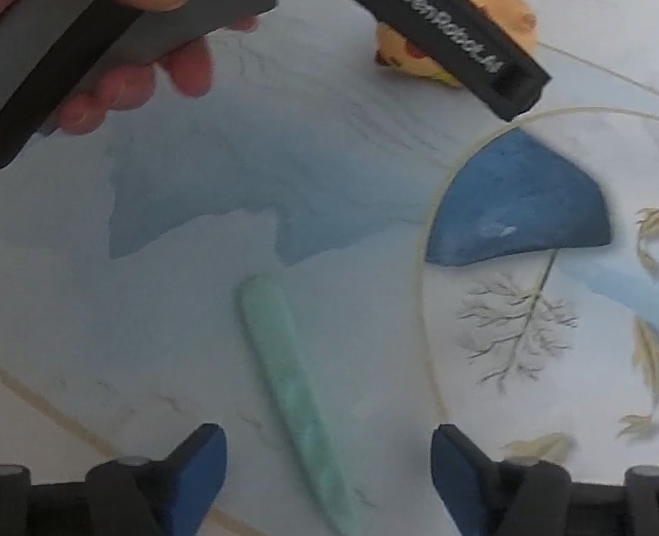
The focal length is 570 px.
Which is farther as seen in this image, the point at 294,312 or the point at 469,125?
the point at 469,125

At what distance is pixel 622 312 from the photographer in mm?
200

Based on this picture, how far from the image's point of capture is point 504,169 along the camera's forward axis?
239mm

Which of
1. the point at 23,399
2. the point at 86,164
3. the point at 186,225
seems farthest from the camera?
the point at 86,164

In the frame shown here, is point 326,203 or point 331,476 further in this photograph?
point 326,203

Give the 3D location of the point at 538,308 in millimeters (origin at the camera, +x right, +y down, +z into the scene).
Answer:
(76, 14, 200)

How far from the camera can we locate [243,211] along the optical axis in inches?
8.81

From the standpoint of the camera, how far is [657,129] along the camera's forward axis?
0.262 m

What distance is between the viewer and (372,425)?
0.576ft

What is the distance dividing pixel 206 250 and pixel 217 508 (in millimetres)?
96

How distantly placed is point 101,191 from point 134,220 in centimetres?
2.5

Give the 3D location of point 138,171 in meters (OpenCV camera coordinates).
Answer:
(-0.082, -0.042, 0.237)

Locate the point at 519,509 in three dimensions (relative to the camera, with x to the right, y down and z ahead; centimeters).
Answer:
(2.8, 3.5, 7.5)

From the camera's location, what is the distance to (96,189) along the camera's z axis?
0.758 ft

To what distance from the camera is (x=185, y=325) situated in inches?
7.67

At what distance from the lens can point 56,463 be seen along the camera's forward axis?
0.165m

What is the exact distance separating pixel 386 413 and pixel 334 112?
0.142m

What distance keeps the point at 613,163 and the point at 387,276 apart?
0.131 metres

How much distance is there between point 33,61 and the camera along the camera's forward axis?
0.479 ft

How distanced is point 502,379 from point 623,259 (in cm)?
8.0

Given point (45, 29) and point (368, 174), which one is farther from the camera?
point (368, 174)

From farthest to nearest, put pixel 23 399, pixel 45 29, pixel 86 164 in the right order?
1. pixel 86 164
2. pixel 23 399
3. pixel 45 29

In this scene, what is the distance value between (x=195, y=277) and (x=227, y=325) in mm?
24
